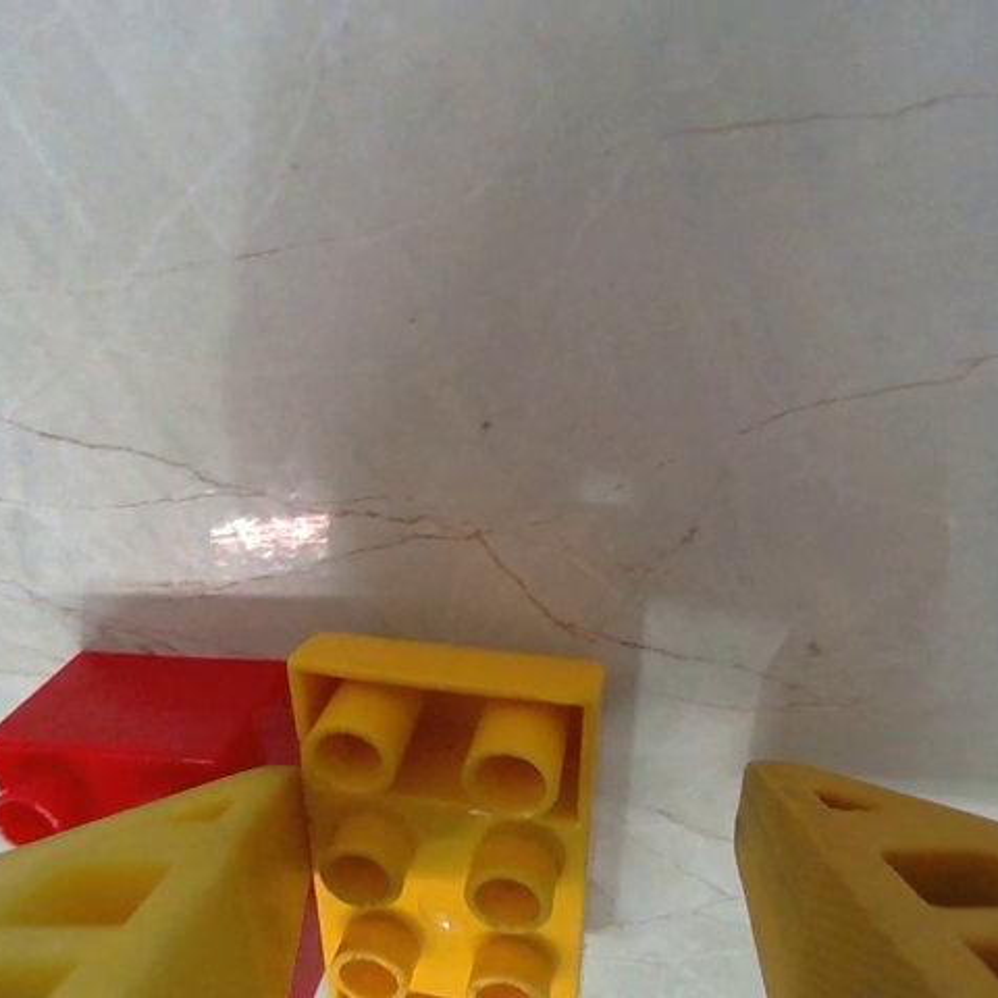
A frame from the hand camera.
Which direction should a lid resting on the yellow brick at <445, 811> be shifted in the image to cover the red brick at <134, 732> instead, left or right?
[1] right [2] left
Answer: 2
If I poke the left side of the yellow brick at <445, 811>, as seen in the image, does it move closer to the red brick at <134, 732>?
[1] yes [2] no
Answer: 2
